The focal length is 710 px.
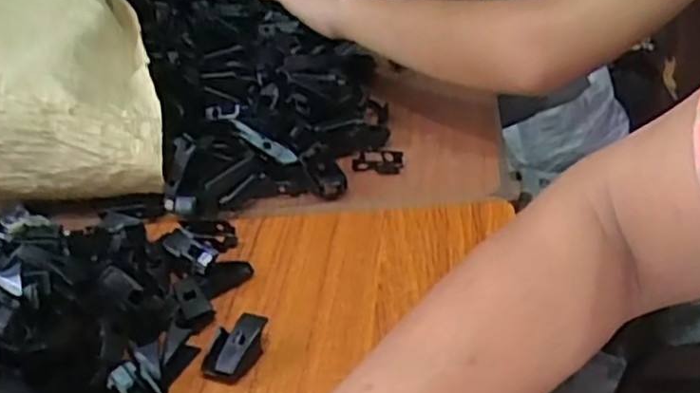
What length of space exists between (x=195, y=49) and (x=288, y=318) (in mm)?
352

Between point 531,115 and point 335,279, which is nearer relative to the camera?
point 335,279

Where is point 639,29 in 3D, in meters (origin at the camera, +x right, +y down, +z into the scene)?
(0.230, -0.132, 0.563)

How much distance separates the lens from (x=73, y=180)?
1.857 ft

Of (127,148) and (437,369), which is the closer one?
(437,369)

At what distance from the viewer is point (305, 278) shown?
47.5cm

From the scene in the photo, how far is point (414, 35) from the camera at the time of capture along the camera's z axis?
24.45 inches

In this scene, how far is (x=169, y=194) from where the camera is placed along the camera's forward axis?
0.56m

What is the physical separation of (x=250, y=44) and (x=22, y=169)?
240mm

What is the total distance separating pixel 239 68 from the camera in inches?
25.67

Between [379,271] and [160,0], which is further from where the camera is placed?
[160,0]

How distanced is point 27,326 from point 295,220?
0.684 ft

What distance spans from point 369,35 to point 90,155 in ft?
0.88

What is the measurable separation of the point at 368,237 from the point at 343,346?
4.13 inches

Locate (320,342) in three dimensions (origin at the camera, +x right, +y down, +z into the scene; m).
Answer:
(-0.018, 0.087, 0.423)

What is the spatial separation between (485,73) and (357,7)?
0.579 feet

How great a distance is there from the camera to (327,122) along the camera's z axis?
0.61 m

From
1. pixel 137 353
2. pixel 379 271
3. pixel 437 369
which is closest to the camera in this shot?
pixel 437 369

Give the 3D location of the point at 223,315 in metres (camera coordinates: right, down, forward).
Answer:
(-0.081, 0.077, 0.457)

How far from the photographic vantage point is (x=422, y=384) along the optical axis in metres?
0.29

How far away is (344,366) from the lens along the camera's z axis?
0.41 m

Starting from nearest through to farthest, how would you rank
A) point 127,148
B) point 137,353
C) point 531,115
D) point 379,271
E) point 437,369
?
point 437,369 < point 137,353 < point 379,271 < point 127,148 < point 531,115

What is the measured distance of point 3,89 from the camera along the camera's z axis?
57.0cm
